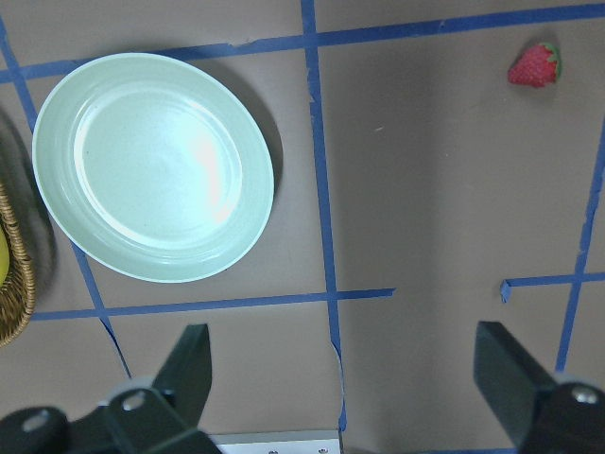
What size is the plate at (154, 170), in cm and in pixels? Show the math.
True size ≈ 19.5 cm
Opposite edges: (64, 78), (241, 256)
Apparent size = √((241 - 64)² + (256 - 78)²) = 251 px
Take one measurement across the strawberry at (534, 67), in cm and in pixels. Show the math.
True size ≈ 2.9 cm
Opposite edges: (534, 45), (534, 87)
Apparent size = 87 - 45 = 42 px
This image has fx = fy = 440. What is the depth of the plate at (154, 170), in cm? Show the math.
Depth = focal length × true size / apparent size = 440 × 19.5 / 251 = 34.2 cm
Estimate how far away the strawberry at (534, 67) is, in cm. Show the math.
Depth = focal length × true size / apparent size = 440 × 2.9 / 42 = 30.4 cm
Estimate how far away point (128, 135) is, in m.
0.364
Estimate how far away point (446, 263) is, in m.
0.418
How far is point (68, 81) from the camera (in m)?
0.330
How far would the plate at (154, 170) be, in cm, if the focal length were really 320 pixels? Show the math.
Depth = focal length × true size / apparent size = 320 × 19.5 / 251 = 24.9 cm
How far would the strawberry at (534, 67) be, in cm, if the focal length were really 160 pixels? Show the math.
Depth = focal length × true size / apparent size = 160 × 2.9 / 42 = 11.0 cm
